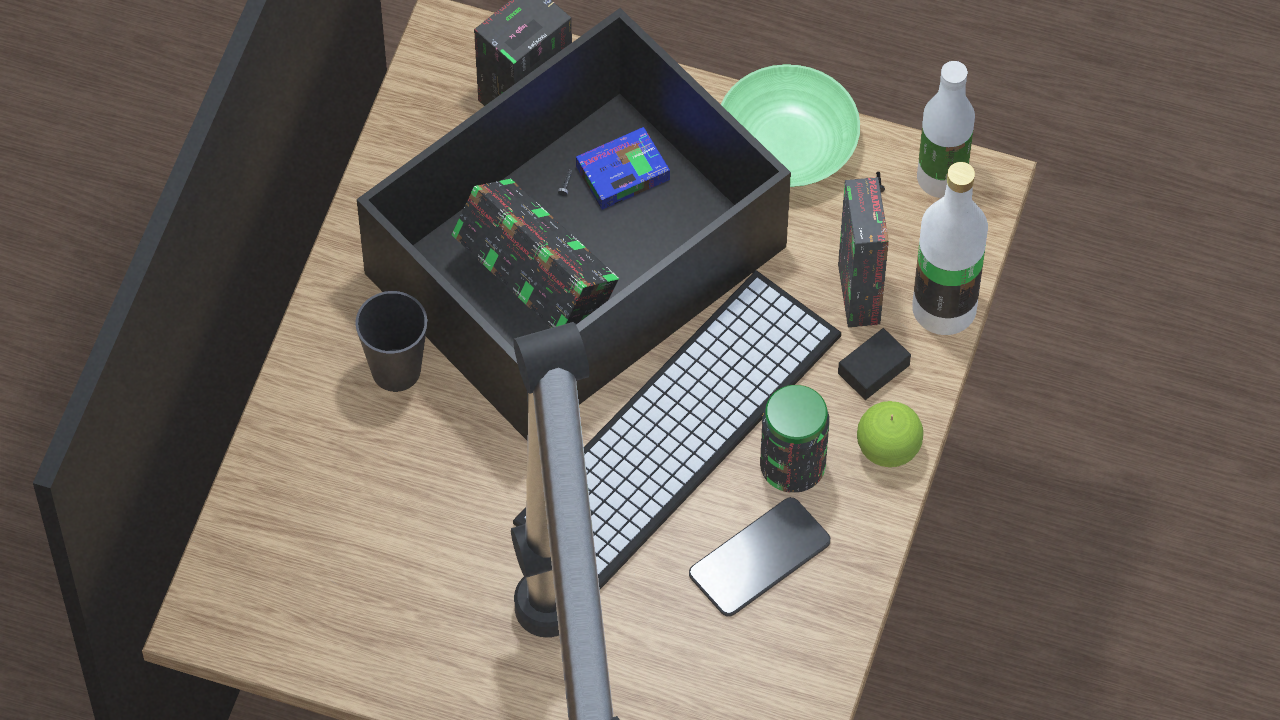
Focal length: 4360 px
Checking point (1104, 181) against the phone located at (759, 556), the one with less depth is the phone located at (759, 556).
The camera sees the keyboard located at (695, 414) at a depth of 5.0 meters.
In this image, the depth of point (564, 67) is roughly 5.1 meters.
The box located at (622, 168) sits 5.2 meters from the camera.
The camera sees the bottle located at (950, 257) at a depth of 5.0 meters.
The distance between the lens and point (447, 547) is 5.0 meters.
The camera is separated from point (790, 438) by 4.9 meters.
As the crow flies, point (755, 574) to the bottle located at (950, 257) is 0.4 meters.
